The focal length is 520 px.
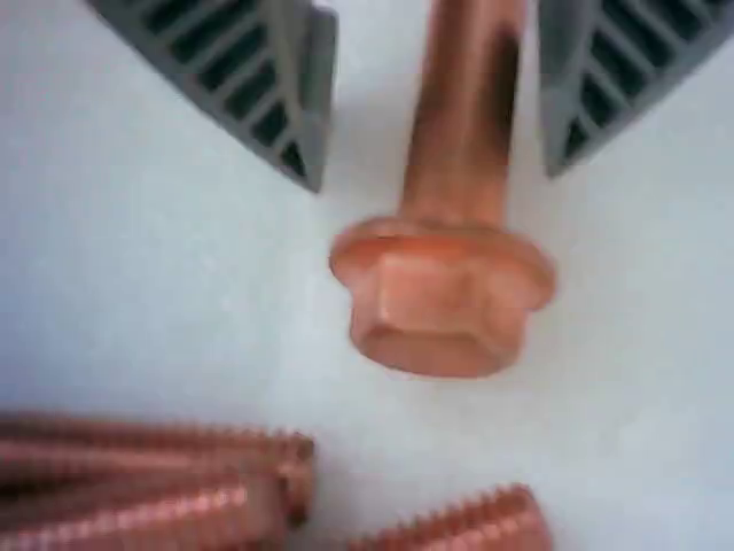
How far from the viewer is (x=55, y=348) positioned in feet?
0.484

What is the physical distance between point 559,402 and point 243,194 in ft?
0.333

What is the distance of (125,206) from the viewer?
0.136 m

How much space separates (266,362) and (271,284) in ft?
0.075

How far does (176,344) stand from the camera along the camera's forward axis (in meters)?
0.145

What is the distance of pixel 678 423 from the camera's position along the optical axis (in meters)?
0.142

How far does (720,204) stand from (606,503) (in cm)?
8.8

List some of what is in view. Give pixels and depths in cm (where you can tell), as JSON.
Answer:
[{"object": "white sheet", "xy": [137, 300], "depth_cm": 14.3}, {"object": "copper bolt", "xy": [443, 292]}]

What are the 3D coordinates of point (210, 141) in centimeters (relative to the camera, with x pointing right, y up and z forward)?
(-3.9, 3.3, 13.0)

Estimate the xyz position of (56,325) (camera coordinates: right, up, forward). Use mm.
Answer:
(-87, -14, 146)

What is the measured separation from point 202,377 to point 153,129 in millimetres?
68

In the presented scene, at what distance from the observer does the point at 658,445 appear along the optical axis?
5.70 inches

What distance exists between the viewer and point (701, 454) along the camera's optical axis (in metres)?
0.145

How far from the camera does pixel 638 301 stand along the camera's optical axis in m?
0.134

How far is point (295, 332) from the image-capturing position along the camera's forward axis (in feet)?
0.466
